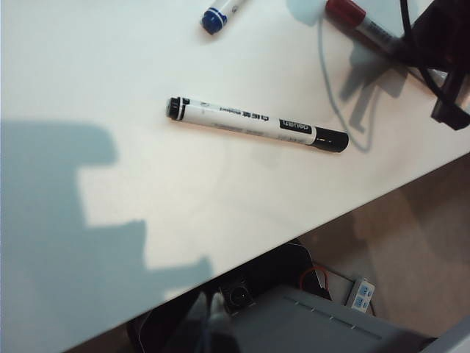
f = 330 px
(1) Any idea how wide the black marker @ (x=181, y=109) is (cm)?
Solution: That'd be about 1.6 cm.
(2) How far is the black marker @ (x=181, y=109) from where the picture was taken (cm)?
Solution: Approximately 22.4 cm.
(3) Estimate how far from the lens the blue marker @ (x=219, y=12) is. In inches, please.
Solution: Depth: 9.2 in.
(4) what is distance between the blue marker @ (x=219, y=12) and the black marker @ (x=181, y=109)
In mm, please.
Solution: Straight line: 74 mm.
